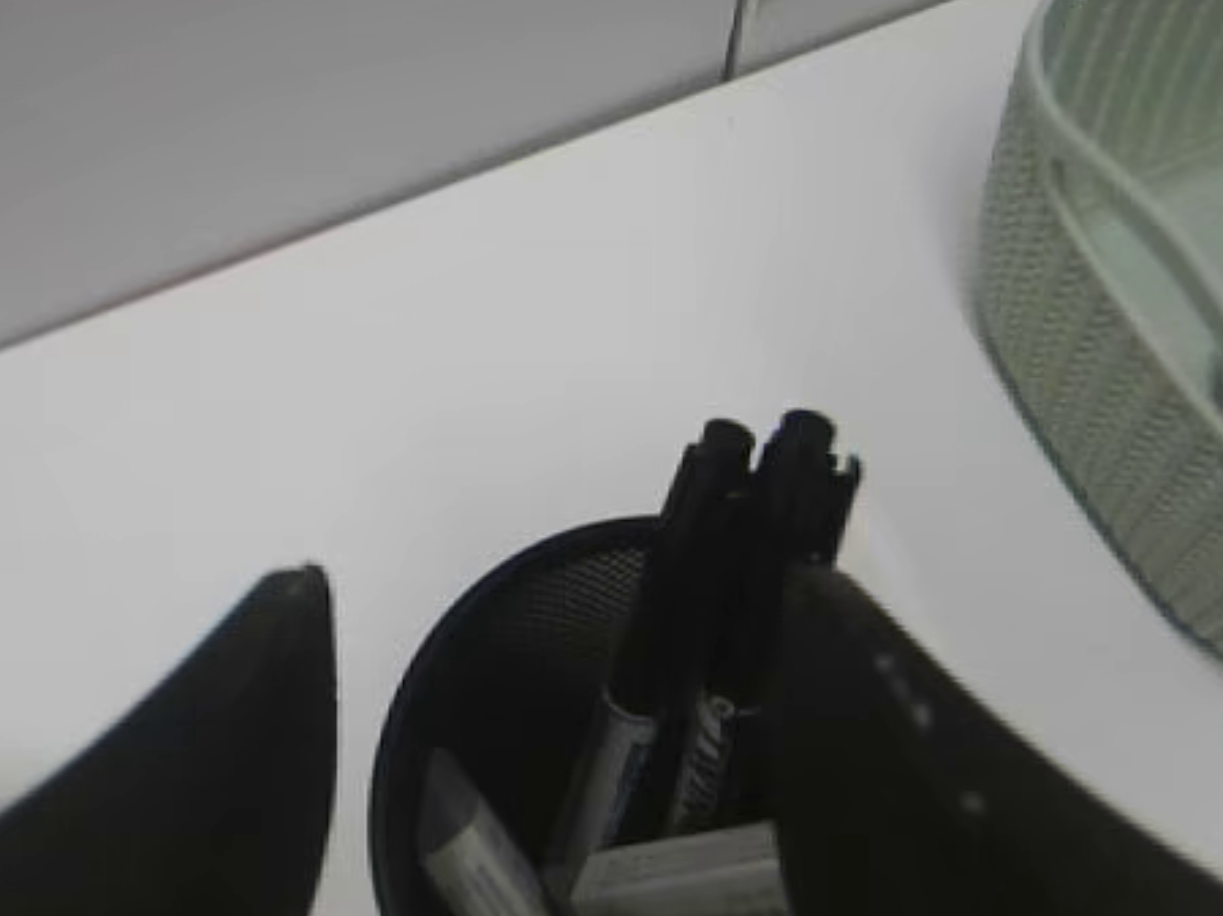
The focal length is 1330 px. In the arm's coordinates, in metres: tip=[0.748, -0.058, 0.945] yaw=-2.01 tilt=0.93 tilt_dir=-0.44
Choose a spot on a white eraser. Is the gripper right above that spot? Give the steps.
White eraser: pixel (678, 887)
Where the gripper would land: (539, 873)
Gap right in the picture ≈ 0.020 m
Gap up in the picture ≈ -0.002 m
Picture right, in the arm's axes = (cos(yaw), sin(yaw)) = (cos(-2.01), sin(-2.01)) = (-0.425, -0.905)
Picture up, in the arm's axes = (-sin(yaw), cos(yaw)) = (0.905, -0.425)
Move = gap right × picture right + gap up × picture up = 0.020 × (-0.425, -0.905) + (-0.002) × (0.905, -0.425) = (-0.010, -0.017) m
Goal = tip + move = (0.748, -0.058) + (-0.010, -0.017) = (0.738, -0.075) m
Distance to move = √((-0.010)² + (-0.017)²) = 0.01972 m
Lined up (within 0.02 m)? 0.01972 < 0.02, so yes
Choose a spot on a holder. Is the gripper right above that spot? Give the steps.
Holder: pixel (471, 713)
Where the gripper would land: (539, 873)
Gap right in the picture ≈ -0.011 m
Gap up in the picture ≈ 0.020 m
Picture right, in the arm's axes = (cos(yaw), sin(yaw)) = (cos(-2.01), sin(-2.01)) = (-0.425, -0.905)
Picture up, in the arm's axes = (-sin(yaw), cos(yaw)) = (0.905, -0.425)
Move = gap right × picture right + gap up × picture up = -0.011 × (-0.425, -0.905) + 0.020 × (0.905, -0.425) = (0.023, 0.001) m
Goal = tip + move = (0.748, -0.058) + (0.023, 0.001) = (0.771, -0.057) m
Distance to move = √(0.023² + 0.001²) = 0.023 m
Lined up (within 0.02 m)? 0.023 ≥ 0.02, so no
